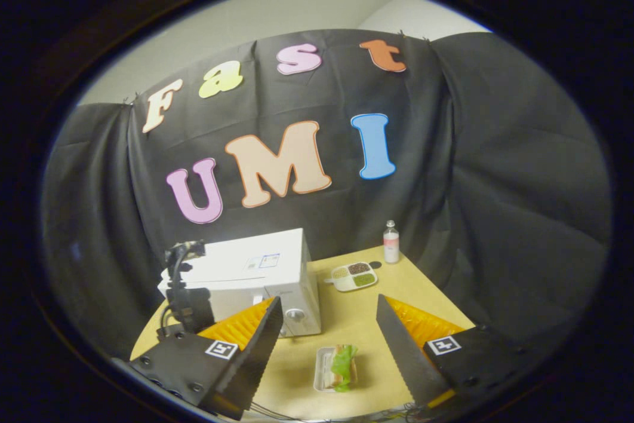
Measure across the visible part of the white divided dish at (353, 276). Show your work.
Actual span ~ 16.2 cm
Edges: (331, 282), (374, 271)
Span in the image = sqrt((374 - 331)**2 + (282 - 271)**2) = 44 px
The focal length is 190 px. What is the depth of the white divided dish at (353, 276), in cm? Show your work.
Depth = focal length * actual span / span in the image = 190 * 16.2 / 44 = 70.0 cm
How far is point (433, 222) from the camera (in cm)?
88.7
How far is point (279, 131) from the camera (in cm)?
63.1
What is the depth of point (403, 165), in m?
0.743
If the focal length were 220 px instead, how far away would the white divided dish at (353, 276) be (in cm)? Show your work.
Depth = focal length * actual span / span in the image = 220 * 16.2 / 44 = 81.0 cm
